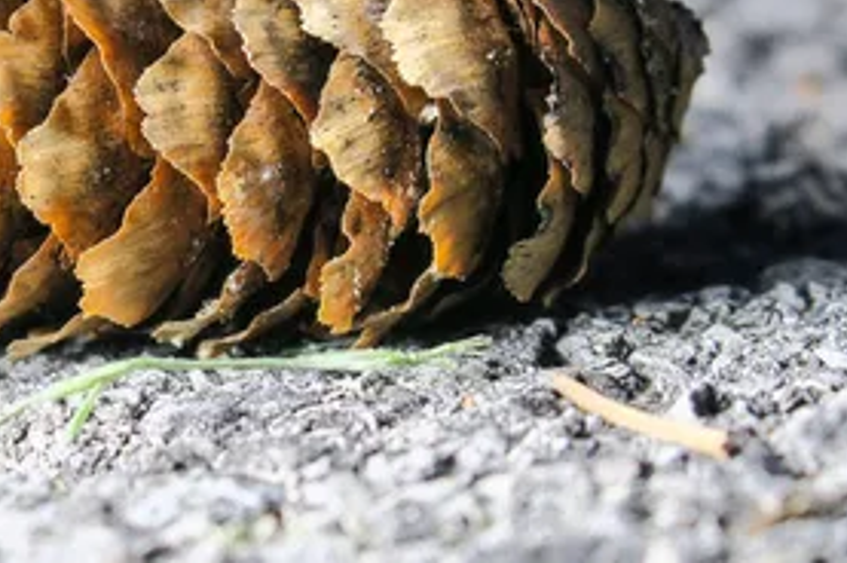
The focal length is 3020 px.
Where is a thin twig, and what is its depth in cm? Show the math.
Position in the image: (643, 420)
Opposite edges: (551, 384), (732, 454)
Apparent size = sqrt((732 - 551)^2 + (454 - 384)^2) = 194 px
Physical size: about 1.1 cm
Depth = focal length * physical size / apparent size = 3020 * 1.1 / 194 = 17.1 cm
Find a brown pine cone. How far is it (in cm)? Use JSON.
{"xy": [65, 71], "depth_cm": 18.9}
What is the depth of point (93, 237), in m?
0.189
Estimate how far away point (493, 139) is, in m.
0.188
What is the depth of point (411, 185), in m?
0.187
